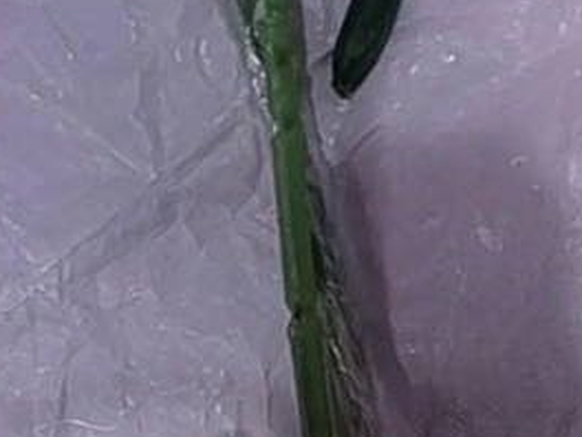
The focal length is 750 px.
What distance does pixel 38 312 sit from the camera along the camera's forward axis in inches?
4.83

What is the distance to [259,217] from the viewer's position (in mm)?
114

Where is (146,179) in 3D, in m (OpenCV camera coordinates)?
(-0.023, -0.006, 0.117)

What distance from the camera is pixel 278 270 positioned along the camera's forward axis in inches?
4.51

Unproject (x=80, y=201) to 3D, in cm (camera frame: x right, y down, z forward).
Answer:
(-3.4, -0.2, 11.9)

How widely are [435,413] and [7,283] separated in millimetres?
74

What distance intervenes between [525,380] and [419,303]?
0.067ft

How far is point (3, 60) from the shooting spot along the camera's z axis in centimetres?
11.9

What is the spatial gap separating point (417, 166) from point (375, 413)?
0.04 meters

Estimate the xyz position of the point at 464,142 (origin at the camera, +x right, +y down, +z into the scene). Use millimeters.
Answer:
(25, -11, 107)

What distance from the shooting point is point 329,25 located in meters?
0.11

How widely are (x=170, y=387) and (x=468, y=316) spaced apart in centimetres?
4.9

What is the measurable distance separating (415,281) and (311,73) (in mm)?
35

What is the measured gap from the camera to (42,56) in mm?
117

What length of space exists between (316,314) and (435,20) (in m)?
0.05

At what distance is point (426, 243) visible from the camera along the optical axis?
0.360 ft

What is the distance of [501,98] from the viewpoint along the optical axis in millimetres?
106

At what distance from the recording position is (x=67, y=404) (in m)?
0.12
